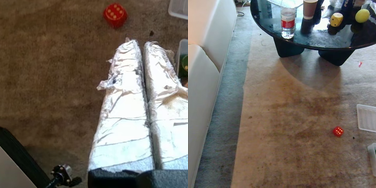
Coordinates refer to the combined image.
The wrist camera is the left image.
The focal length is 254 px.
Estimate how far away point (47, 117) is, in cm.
64.5
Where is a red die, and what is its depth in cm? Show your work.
Location: (115, 14)
Edges: (107, 6), (124, 23)
Size in pixels = sqrt((124 - 107)^2 + (23 - 6)^2) = 24 px
Actual size ≈ 6.3 cm
Depth = focal length * actual size / size in pixels = 254 * 6.3 / 24 = 66.7 cm
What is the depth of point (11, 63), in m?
0.68
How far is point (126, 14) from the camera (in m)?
0.67
